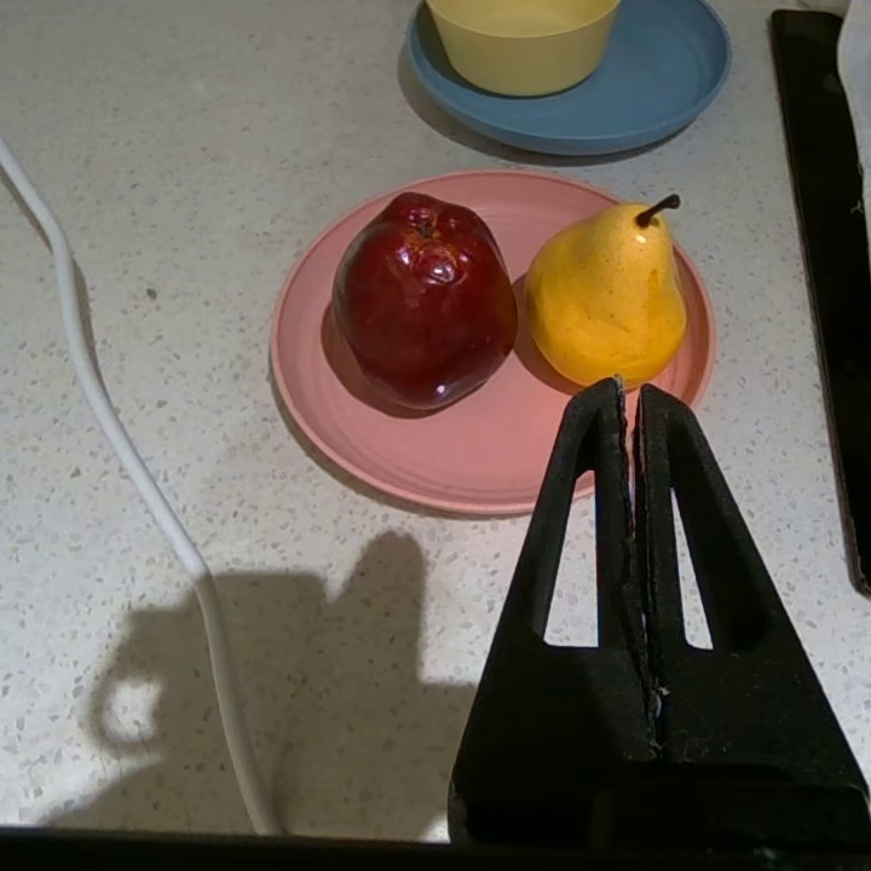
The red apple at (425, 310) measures 2.9 in across.
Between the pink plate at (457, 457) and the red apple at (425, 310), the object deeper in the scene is the pink plate.
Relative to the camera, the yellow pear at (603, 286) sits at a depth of 12.1 in.
